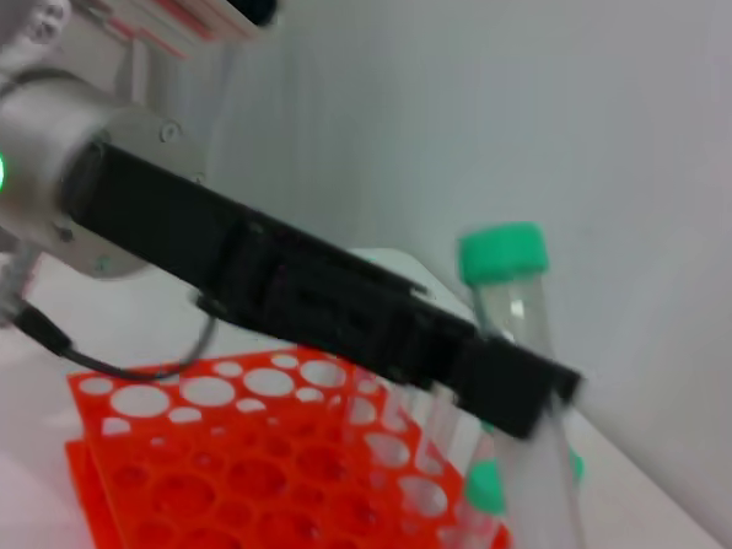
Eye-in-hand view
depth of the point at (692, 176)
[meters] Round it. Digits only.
0.51
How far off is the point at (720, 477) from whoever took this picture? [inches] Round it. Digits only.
20
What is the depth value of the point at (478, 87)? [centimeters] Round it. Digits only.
69
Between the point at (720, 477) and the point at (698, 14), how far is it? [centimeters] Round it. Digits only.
31
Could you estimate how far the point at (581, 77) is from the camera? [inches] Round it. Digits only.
23
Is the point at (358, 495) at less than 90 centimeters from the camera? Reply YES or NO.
YES.
